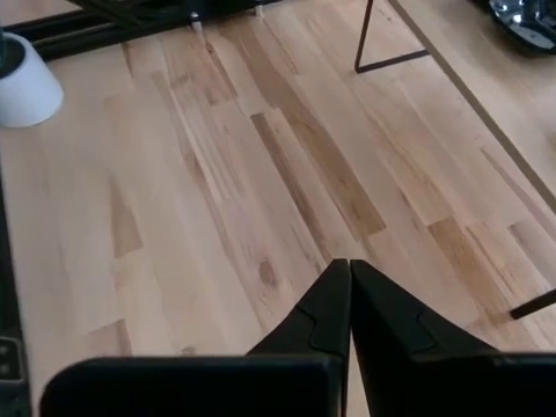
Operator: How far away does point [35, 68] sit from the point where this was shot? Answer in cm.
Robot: Approximately 51 cm
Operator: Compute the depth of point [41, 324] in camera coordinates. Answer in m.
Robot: Approximately 0.42 m
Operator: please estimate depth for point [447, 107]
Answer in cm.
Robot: Approximately 53 cm
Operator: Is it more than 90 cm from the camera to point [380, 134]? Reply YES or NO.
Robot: NO
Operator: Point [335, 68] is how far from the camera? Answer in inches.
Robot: Approximately 23 in
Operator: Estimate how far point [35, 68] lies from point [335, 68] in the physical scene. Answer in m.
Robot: Approximately 0.40 m
